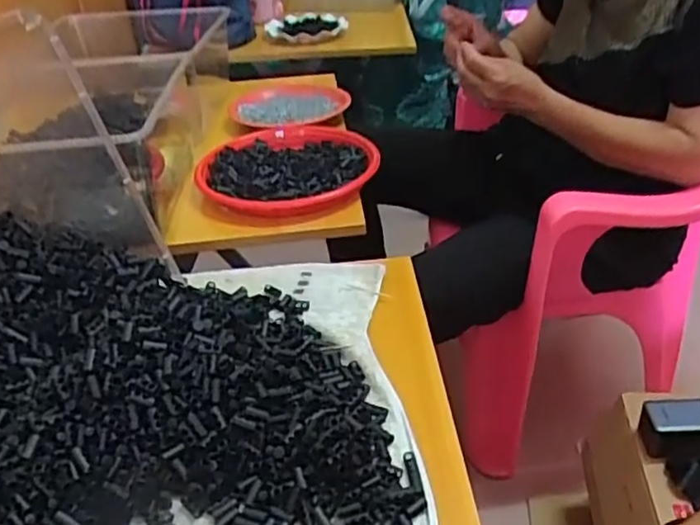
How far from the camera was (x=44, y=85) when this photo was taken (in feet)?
3.676

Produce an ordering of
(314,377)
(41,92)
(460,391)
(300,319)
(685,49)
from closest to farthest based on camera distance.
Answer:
(314,377), (300,319), (685,49), (460,391), (41,92)

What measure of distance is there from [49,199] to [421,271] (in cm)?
48.1

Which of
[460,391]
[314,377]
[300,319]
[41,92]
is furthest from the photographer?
[41,92]

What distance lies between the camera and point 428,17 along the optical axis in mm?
1746

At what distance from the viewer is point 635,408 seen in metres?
0.852

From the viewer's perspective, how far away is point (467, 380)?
0.977 meters

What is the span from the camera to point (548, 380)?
101.2cm

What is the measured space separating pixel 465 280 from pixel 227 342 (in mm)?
478

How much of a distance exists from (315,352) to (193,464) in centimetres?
14.9

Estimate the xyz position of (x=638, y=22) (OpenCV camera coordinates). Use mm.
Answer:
(389, -323, 866)

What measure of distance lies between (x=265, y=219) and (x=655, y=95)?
51.8 cm

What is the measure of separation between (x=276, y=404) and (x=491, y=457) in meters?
0.646

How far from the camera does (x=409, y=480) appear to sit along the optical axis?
0.475 meters

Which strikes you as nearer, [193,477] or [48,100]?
[193,477]

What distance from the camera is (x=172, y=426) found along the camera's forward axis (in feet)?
1.612

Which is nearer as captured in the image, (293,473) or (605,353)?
(293,473)

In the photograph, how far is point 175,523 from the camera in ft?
1.528

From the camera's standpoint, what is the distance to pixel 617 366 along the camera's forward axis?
1041 millimetres

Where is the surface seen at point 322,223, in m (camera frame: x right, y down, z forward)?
(-0.033, -0.047, 0.803)

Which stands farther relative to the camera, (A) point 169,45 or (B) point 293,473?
(A) point 169,45

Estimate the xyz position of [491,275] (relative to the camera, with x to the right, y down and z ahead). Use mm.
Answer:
(205, 19, 944)

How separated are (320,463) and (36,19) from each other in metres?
0.390
